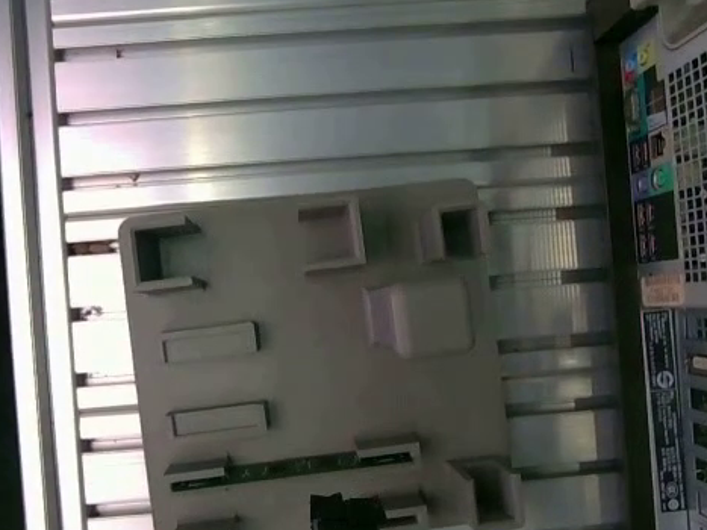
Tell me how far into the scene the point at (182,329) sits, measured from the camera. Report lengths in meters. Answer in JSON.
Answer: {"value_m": 0.340}
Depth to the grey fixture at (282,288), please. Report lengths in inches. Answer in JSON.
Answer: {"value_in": 13.9}
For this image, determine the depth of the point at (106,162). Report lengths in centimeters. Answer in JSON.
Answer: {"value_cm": 35.6}
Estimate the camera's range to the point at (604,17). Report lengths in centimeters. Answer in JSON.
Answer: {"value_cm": 35.8}
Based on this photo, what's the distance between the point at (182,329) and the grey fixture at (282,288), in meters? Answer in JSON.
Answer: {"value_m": 0.063}
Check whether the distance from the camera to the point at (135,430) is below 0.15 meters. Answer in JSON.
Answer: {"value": false}
